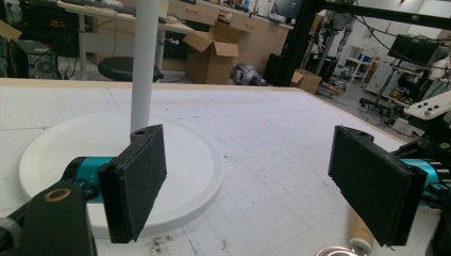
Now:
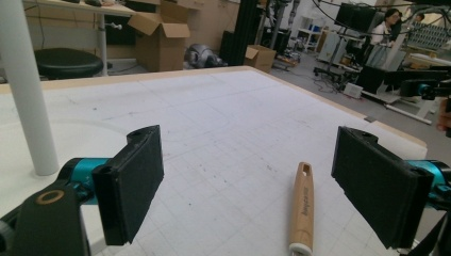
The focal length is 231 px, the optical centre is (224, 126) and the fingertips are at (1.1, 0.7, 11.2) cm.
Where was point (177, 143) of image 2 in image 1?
[238, 148]
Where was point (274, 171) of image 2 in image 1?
[331, 188]
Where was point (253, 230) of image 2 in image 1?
[313, 238]
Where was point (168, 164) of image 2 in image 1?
[231, 166]
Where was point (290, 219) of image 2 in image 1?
[349, 234]
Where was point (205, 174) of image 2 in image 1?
[265, 179]
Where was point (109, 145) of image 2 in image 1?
[186, 142]
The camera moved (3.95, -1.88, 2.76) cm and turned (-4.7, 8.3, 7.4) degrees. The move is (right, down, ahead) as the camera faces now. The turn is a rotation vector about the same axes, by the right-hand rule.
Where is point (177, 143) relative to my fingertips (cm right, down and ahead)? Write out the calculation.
Same point in image 1: (238, 148)
Lens distortion: small
Without the rotation = (238, 148) rotated by (4.7, -8.3, -7.4) degrees = (206, 129)
Shift in x = 206 - 177 = 29 px
Pixels from centre = 206 - 224 = -18 px
Depth = (focal length * move right - pixels from centre * move ahead) / shift = (231 * 3.95 - (-18) * 2.76) / 29 = (912.45 - (-49.68)) / 29 = 962.13 / 29 = 33.2 cm
Right of the camera ~ -6.9 cm
Down from the camera ~ 2.4 cm
From the fingertips = (right, down, depth) - fingertips = (-6.9, 2.4, 33.2) - (1.1, 0.7, 11.2) = (-8.0, 1.7, 22.0) cm
If I closed now, would that point be between the fingertips? no
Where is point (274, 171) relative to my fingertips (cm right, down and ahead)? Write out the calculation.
Same point in image 1: (331, 188)
Lens distortion: small
Without the rotation = (331, 188) rotated by (4.7, -8.3, -7.4) degrees = (297, 154)
Shift in x = 297 - 274 = 23 px
Pixels from centre = 297 - 224 = 73 px
Depth = (focal length * move right - pixels from centre * move ahead) / shift = (231 * 3.95 - 73 * 2.76) / 23 = (912.45 - 201.48) / 23 = 710.97 / 23 = 30.9 cm
Right of the camera = (x - centre x) * depth / focal length = (274 - 224) * 30.9 / 231 = 6.7 cm
Down from the camera = (y - centre y) * depth / focal length = (171 - 126) * 30.9 / 231 = 6.0 cm
From the fingertips = (right, down, depth) - fingertips = (6.7, 6.0, 30.9) - (1.1, 0.7, 11.2) = (5.6, 5.3, 19.7) cm
If I closed now, would that point be between the fingertips? no
